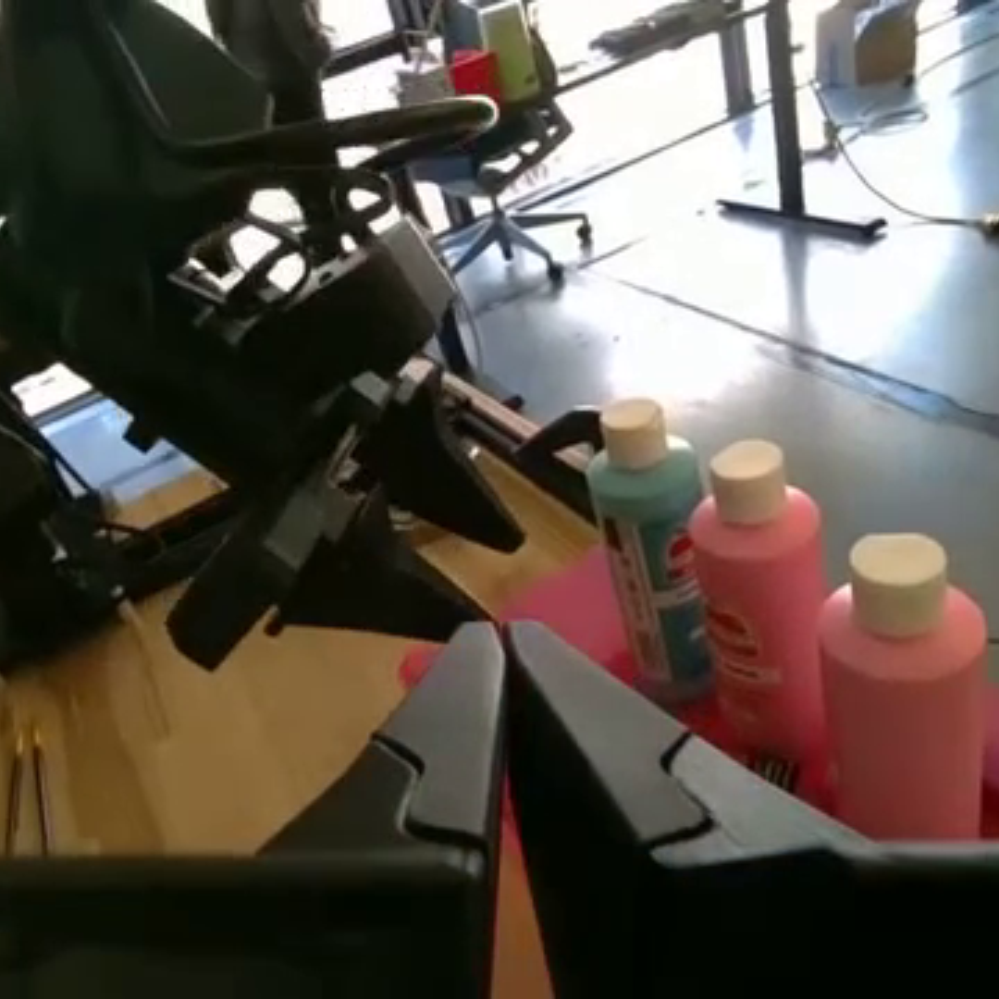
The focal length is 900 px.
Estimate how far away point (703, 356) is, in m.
2.537
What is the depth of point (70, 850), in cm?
51.8
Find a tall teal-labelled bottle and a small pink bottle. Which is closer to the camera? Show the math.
Tall teal-labelled bottle: at (642, 473), depth ~ 39.4 cm
Small pink bottle: at (900, 625), depth ~ 27.3 cm
Compare the depths: 27.3 < 39.4
Closer: small pink bottle
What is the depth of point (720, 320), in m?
2.680
